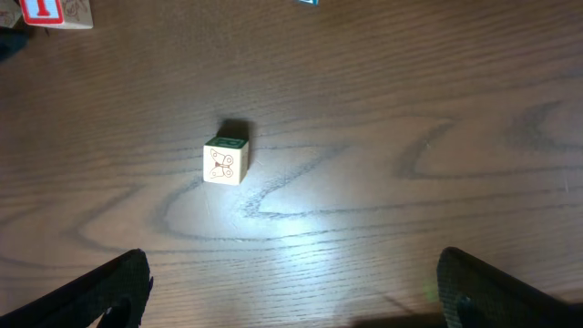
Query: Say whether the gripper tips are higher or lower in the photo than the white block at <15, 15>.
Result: lower
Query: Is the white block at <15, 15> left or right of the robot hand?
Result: left
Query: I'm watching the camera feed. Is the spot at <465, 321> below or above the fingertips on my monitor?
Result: below
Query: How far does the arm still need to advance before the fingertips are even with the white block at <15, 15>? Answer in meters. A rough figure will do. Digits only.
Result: 0.19
